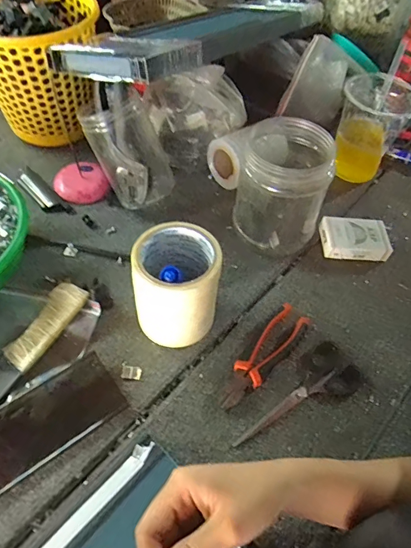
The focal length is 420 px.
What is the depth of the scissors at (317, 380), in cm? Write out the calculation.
Opposite edges: (232, 447), (356, 365)
Actual size across the view ≈ 16.6 cm
Apparent size = √((356 - 232)² + (447 - 365)²) = 149 px
Distance = focal length × actual size / apparent size = 420 × 16.6 / 149 = 46.8 cm
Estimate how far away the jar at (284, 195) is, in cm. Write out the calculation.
Opposite edges: (284, 117), (284, 256)
Actual size across the view ≈ 18.7 cm
Apparent size = 256 - 117 = 139 px
Distance = focal length × actual size / apparent size = 420 × 18.7 / 139 = 56.5 cm
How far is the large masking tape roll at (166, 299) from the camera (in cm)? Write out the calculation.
Opposite edges: (176, 221), (176, 348)
Actual size across the view ≈ 14.4 cm
Apparent size = 348 - 221 = 127 px
Distance = focal length × actual size / apparent size = 420 × 14.4 / 127 = 47.6 cm
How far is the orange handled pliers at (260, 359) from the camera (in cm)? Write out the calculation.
Opposite edges: (296, 313), (220, 408)
Actual size across the view ≈ 13.9 cm
Apparent size = √((296 - 220)² + (408 - 313)²) = 122 px
Distance = focal length × actual size / apparent size = 420 × 13.9 / 122 = 47.9 cm
